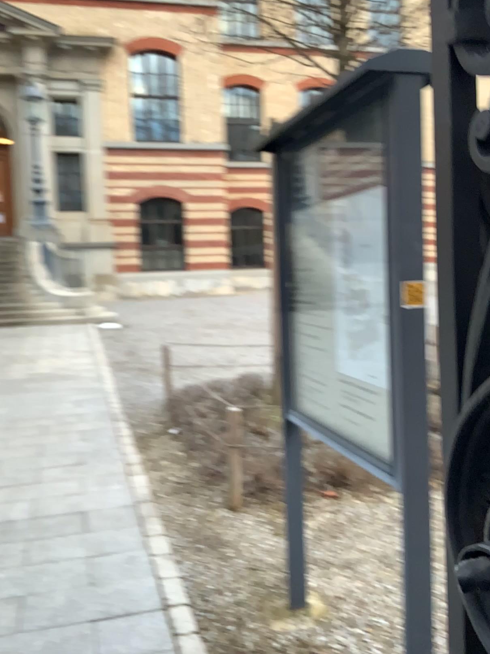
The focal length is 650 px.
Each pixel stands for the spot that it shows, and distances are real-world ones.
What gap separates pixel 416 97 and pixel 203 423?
3.60 meters

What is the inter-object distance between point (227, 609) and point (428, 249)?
1.97 m

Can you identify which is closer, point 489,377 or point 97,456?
point 489,377

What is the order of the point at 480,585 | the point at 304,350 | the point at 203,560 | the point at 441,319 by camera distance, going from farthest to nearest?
the point at 203,560 → the point at 304,350 → the point at 441,319 → the point at 480,585

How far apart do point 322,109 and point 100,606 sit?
2214mm

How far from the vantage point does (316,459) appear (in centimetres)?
453

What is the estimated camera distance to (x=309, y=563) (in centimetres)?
320

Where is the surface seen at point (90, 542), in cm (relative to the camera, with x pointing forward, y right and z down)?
(345, -81, 112)

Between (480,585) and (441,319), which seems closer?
(480,585)

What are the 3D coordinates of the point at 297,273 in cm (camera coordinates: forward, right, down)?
(256, 21, -21)

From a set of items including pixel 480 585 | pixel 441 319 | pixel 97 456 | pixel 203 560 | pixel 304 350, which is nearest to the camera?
pixel 480 585

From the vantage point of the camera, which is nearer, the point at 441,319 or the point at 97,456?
the point at 441,319

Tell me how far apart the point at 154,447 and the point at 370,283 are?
331cm

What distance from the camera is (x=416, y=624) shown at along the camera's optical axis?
1.78m

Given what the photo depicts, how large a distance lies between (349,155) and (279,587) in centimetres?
195

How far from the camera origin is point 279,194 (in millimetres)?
2647

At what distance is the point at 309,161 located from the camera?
7.86ft

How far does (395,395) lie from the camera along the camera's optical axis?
186 cm

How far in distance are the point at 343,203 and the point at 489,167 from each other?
1735 millimetres

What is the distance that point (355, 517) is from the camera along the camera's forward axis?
3677mm

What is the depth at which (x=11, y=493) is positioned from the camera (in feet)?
13.5

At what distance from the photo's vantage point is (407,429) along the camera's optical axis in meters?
1.79

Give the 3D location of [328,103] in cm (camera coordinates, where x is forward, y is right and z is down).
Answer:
(215, 28, -74)
